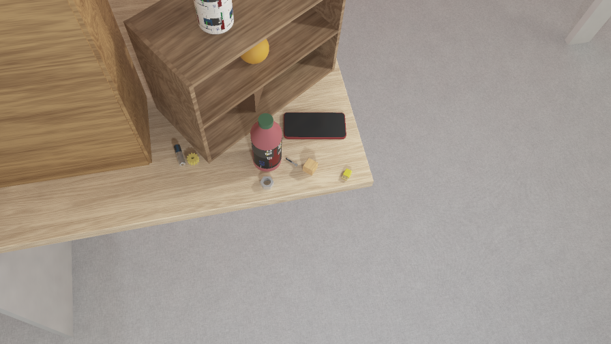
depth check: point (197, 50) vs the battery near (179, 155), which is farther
battery near (179, 155)
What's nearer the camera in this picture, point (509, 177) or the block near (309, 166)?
block near (309, 166)
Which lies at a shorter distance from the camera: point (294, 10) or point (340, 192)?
point (294, 10)
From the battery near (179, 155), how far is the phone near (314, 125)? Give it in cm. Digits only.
31.5
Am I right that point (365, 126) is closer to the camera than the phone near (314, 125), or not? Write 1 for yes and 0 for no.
0
